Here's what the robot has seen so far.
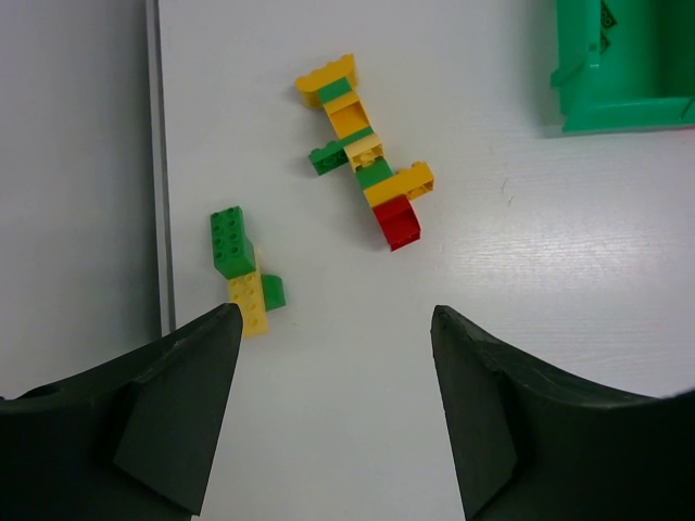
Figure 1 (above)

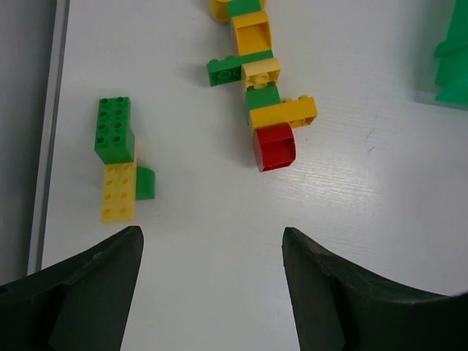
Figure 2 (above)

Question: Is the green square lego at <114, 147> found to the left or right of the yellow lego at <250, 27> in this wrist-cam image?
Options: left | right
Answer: left

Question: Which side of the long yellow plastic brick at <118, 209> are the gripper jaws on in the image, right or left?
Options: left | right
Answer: right

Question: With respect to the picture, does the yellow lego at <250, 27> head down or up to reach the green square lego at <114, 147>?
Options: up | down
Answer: down

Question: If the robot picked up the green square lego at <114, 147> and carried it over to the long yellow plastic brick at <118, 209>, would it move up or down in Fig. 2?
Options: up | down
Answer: down

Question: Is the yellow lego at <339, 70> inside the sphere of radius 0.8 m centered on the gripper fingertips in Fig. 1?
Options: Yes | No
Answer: Yes

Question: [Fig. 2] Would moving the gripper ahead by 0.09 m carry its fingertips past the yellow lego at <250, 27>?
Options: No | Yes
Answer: No

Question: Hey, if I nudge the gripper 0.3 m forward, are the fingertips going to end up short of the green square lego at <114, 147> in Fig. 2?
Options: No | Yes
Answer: No

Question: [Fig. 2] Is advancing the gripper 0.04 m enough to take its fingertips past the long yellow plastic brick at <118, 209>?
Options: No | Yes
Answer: No

